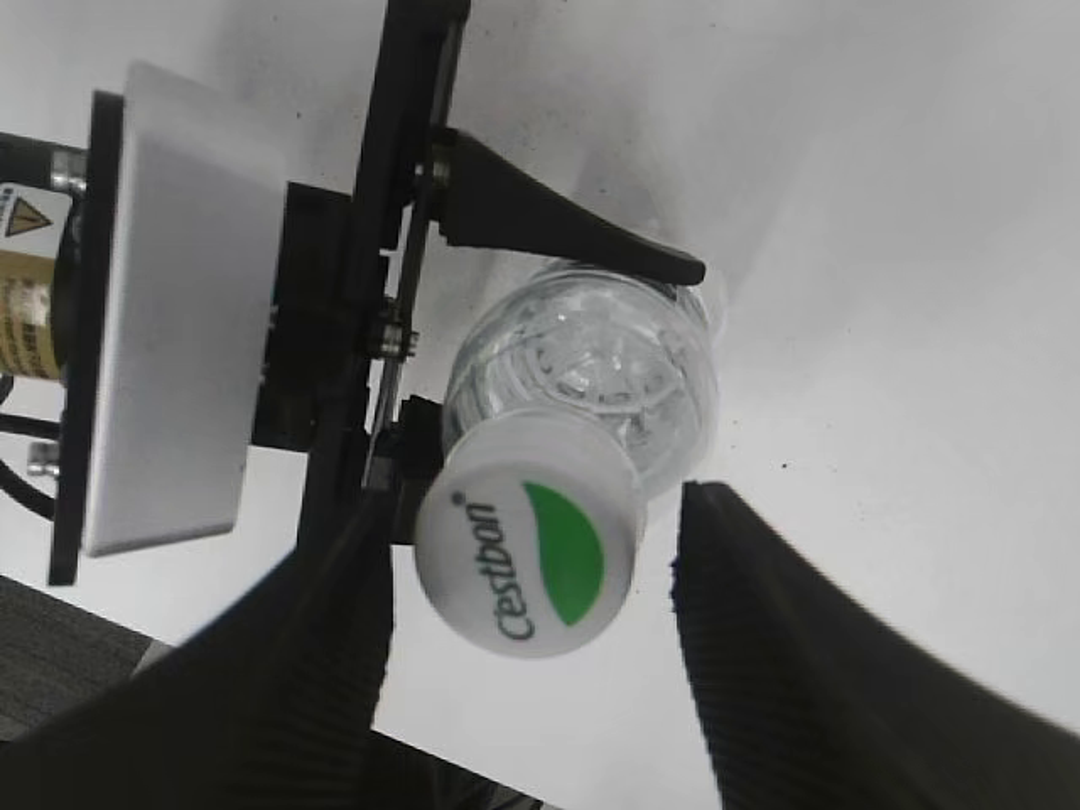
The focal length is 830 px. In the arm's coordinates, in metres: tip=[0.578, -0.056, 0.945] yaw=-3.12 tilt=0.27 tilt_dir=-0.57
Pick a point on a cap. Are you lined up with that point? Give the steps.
Cap: at (527, 559)
Where the gripper would land: (536, 548)
Error right in the image ≈ 0.002 m
Error up in the image ≈ 0.006 m
Image right, in the arm's axes = (cos(yaw), sin(yaw)) = (cos(-3.12), sin(-3.12)) = (-1.000, -0.022)
Image up, in the arm's axes = (-sin(yaw), cos(yaw)) = (0.022, -1.000)
Move = error right × image right + error up × image up = 0.002 × (-1.000, -0.022) + 0.006 × (0.022, -1.000) = (-0.002, -0.006) m
New position = tip + move = (0.578, -0.056) + (-0.002, -0.006) = (0.576, -0.062) m
Distance to move = √((-0.002)² + (-0.006)²) = 0.006 m
Lined up (within 0.02 m)? 0.006 < 0.02, so yes
